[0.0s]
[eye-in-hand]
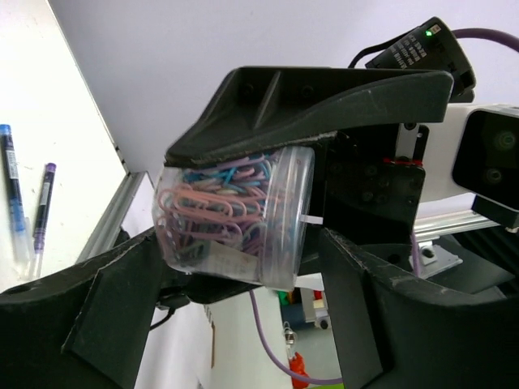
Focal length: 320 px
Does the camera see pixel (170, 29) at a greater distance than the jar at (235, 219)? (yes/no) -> Yes.
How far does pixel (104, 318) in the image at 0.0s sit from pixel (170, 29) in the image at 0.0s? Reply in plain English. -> Measured point to point, pixel (170, 29) in the image at 0.0s and pixel (104, 318) in the image at 0.0s are 56.4 cm apart.
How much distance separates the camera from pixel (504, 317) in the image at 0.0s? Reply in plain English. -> The depth at pixel (504, 317) in the image at 0.0s is 4.2 cm.
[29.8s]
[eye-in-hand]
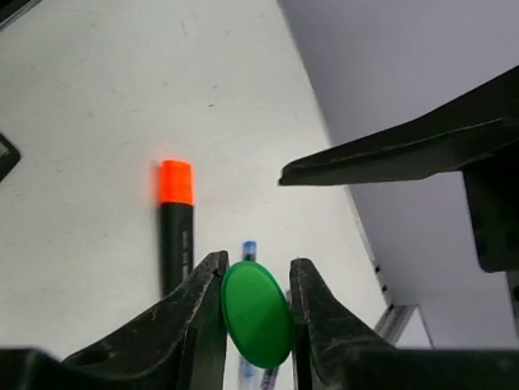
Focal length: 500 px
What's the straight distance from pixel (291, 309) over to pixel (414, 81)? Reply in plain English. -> Taking depth into account, pixel (291, 309) and pixel (414, 81) are 55.3 cm apart.
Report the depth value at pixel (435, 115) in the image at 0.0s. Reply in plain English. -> Relative to the camera, pixel (435, 115) in the image at 0.0s sits at a depth of 13.7 cm.
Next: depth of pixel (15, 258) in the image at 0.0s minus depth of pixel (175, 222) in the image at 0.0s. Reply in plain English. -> Along the optical axis, pixel (15, 258) in the image at 0.0s is offset behind pixel (175, 222) in the image at 0.0s by 20.2 cm.
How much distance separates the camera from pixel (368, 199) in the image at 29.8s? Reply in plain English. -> The z-distance from the camera to pixel (368, 199) in the image at 29.8s is 66.6 cm.
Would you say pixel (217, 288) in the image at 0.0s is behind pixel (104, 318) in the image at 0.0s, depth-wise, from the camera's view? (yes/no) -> Yes.
